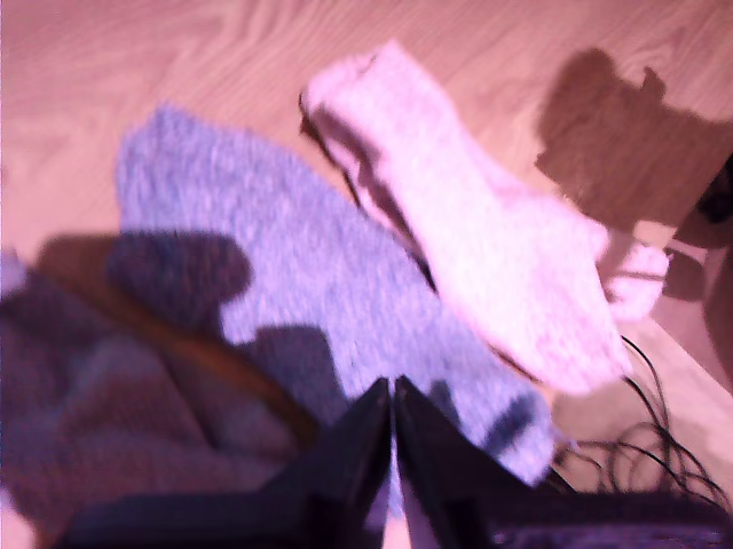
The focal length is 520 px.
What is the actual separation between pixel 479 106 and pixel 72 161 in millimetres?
231

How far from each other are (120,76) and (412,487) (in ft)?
0.852

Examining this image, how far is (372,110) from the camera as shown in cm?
25.4

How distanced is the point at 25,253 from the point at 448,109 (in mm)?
210

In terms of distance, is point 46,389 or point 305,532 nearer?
point 305,532

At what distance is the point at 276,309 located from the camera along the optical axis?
238 mm

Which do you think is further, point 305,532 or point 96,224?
point 96,224

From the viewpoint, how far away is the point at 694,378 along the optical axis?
130.3 centimetres

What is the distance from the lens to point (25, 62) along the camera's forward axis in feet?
0.836

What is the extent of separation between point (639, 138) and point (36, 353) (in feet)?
1.240

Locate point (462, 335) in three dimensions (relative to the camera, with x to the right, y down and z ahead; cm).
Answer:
(4.2, 2.7, 25.1)

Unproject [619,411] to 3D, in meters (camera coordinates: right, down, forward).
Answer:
(0.567, 0.303, 1.208)

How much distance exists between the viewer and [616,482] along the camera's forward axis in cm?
115.7

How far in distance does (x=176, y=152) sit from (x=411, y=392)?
153 mm

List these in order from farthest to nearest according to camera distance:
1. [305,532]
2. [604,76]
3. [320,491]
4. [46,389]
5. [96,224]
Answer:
[604,76] → [96,224] → [46,389] → [320,491] → [305,532]

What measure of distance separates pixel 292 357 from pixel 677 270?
1447mm

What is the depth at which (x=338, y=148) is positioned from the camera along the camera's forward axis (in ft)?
0.904

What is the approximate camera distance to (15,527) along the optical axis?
0.204 metres

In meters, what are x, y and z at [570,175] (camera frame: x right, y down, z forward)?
(0.127, -0.068, 0.335)

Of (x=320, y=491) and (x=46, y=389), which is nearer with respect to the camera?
(x=320, y=491)

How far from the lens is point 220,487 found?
200mm

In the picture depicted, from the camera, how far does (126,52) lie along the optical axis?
0.271 metres

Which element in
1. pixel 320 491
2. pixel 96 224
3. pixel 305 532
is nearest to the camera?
pixel 305 532
